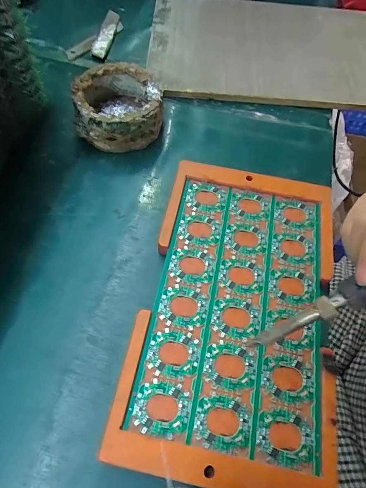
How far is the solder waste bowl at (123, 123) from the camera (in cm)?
32.4
